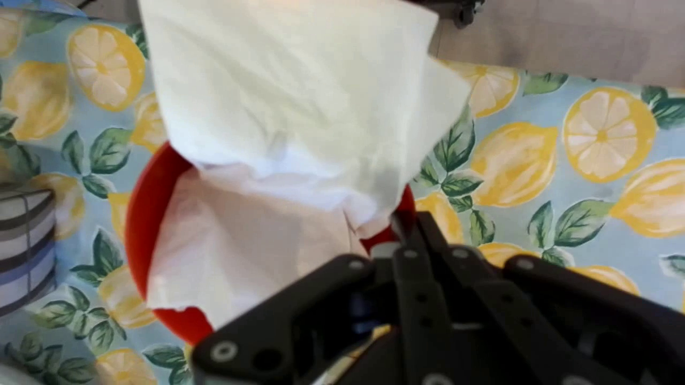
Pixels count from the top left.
- Guess how far the napkin seen at (305, 101) is from the lens. Use centimetres. Round it.
= 15
- If you measured straight from the lid seen at (143, 230) to the napkin seen at (305, 101) with a ruler, what would you get (centimetres)? Round it.
= 10
- Is the surface at (25, 238) farther from the camera than the surface at (408, 214), or is it the other way around?
= surface at (25, 238)
- Distance of the lid seen at (143, 230) from the lens (centimetres)? Round it.
= 18
